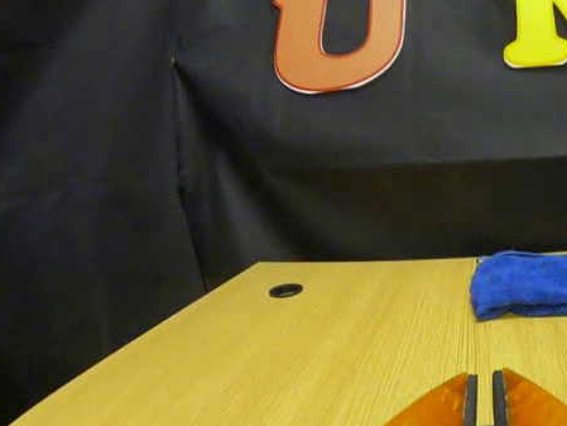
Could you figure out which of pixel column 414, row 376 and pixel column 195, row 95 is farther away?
pixel column 195, row 95
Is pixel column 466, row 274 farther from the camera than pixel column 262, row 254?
no
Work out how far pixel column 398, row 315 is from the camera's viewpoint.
450 millimeters
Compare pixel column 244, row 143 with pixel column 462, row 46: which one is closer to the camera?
pixel column 462, row 46
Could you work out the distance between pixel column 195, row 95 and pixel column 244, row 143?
197 millimeters
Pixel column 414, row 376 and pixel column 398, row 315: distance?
137 millimeters
